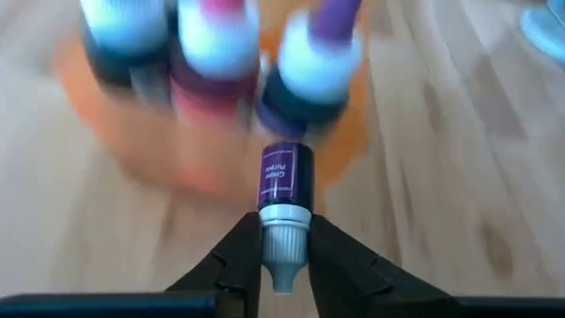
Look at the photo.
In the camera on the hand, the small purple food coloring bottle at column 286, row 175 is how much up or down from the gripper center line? 21 millimeters up.
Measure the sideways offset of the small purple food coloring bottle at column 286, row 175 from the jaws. 2 millimeters to the left.
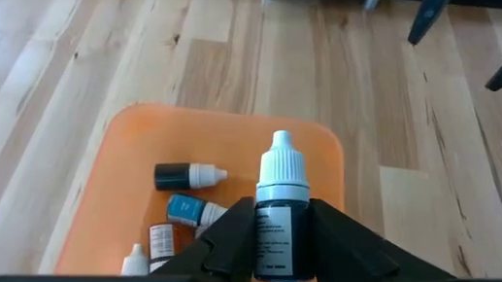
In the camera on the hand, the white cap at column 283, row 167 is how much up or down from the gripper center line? 19 millimeters up.
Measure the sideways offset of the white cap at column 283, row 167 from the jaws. 2 millimeters to the left.
